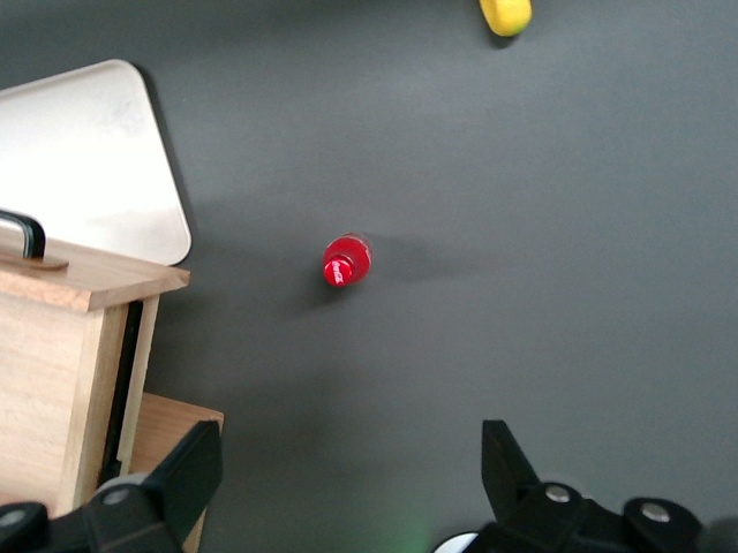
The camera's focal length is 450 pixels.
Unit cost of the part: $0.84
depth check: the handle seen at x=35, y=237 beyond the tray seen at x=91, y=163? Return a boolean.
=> False
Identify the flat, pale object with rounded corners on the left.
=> It is a tray.
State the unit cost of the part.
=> The unit cost of the part is $0.84.
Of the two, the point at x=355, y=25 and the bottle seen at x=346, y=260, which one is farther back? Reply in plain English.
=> The point at x=355, y=25 is farther.
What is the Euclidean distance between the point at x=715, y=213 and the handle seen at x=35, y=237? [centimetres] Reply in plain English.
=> Roughly 73.7 centimetres in a straight line.
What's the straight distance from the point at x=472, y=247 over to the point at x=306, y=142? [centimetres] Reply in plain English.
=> approx 25.9 centimetres
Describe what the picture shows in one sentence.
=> A view from above of a grey surface with a small red-capped bottle, a pale tray, a wooden box with a black handle, part of a yellow object, and black robot parts along the bottom edge.
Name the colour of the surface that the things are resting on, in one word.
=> Grey
